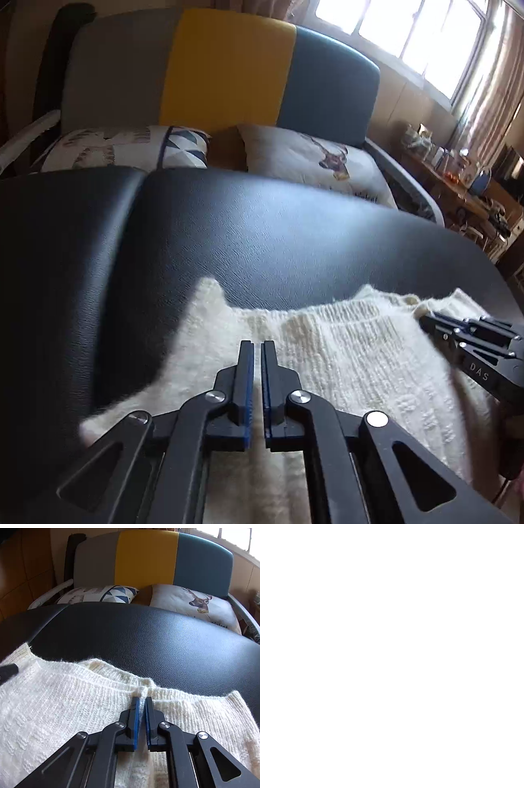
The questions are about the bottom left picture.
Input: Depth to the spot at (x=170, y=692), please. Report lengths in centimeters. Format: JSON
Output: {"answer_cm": 14.5}
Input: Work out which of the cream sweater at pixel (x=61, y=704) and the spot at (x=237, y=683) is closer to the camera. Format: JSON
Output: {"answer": "cream sweater at pixel (x=61, y=704)"}
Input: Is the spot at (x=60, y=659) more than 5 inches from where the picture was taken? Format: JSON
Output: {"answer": true}
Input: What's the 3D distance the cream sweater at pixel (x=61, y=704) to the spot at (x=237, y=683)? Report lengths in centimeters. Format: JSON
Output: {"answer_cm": 26.4}
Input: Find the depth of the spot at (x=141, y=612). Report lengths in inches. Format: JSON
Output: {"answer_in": 11.1}
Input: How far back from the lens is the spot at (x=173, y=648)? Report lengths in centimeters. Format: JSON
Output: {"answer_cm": 20.1}
